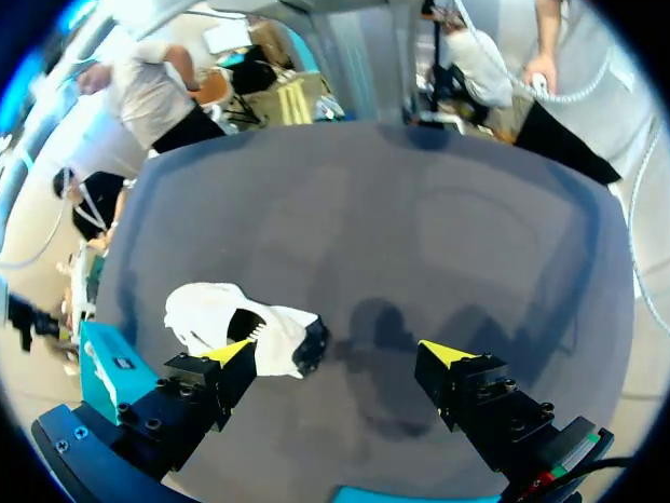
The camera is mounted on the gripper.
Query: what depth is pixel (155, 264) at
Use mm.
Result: 445 millimeters
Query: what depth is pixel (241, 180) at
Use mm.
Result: 442 millimeters
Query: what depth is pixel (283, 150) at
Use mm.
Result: 439 millimeters
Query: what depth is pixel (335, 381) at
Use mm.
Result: 275 millimeters
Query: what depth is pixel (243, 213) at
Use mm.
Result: 409 millimeters
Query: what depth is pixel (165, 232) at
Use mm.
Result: 470 millimeters
